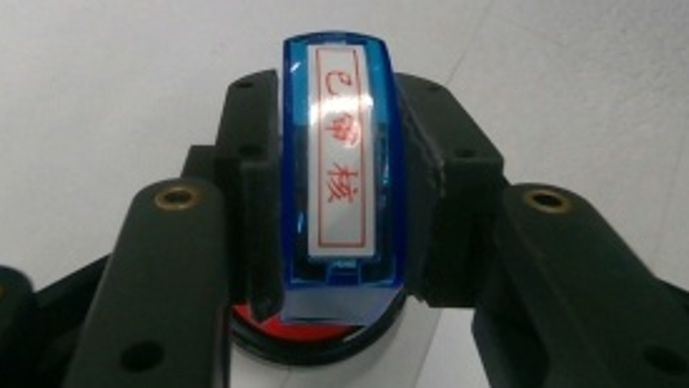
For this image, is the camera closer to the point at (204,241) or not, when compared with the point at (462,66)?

yes

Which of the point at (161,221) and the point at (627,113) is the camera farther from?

point at (627,113)

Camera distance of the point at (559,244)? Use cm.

7.3

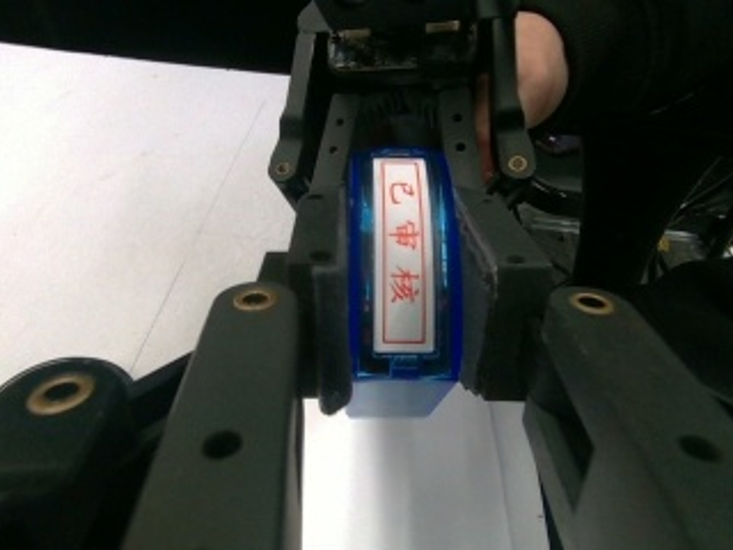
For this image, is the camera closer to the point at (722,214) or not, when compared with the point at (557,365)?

no

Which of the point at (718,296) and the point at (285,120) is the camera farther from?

point at (718,296)

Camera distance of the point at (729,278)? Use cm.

31.5

